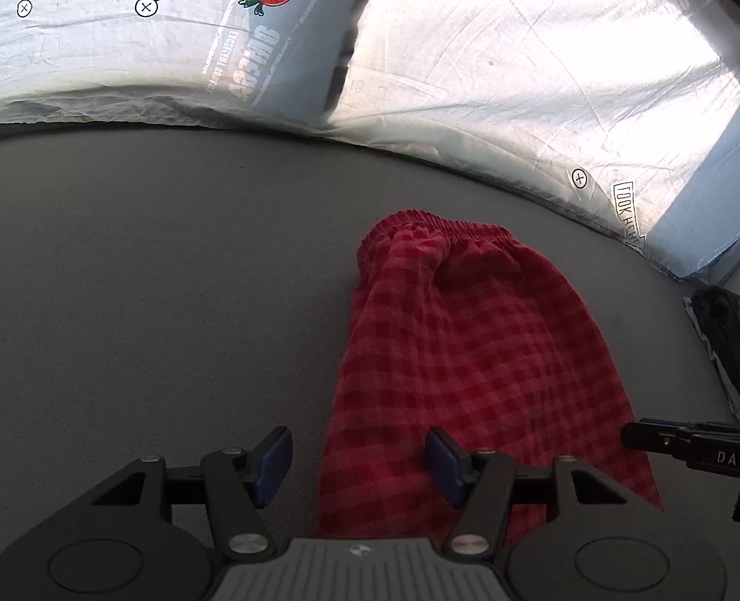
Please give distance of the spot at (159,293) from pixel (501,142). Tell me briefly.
Estimated: 41.3 cm.
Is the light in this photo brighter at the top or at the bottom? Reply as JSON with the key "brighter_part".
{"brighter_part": "top"}
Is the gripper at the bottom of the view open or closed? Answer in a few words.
It is open.
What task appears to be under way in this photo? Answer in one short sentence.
The gripper seems to be handling or folding a piece of clothing.
